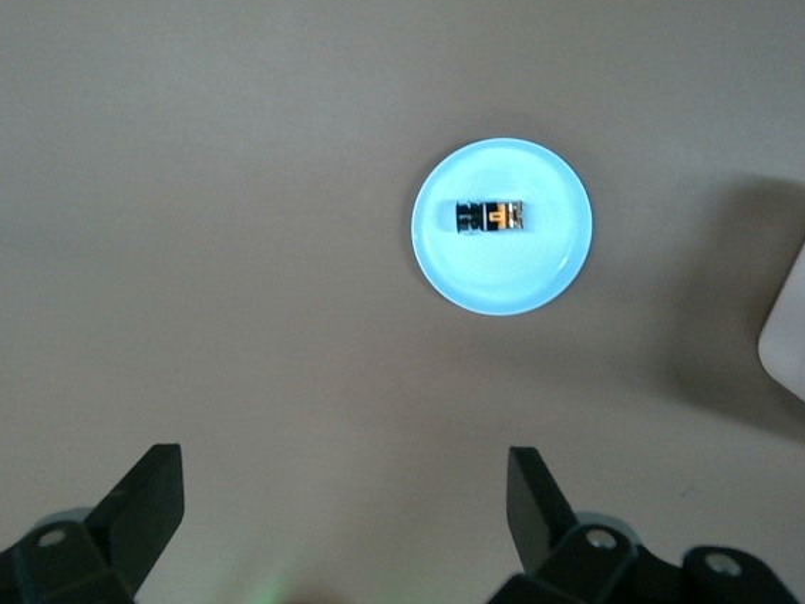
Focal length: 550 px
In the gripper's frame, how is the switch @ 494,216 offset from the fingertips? Go 4.9 in right, 3.2 in up and 15.8 in forward.
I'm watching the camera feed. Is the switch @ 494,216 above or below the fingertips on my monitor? The switch @ 494,216 appears above the fingertips in the frame.
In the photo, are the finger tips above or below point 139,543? The finger tips appear above point 139,543 in the photo.
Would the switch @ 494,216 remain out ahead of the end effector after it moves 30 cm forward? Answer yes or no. yes
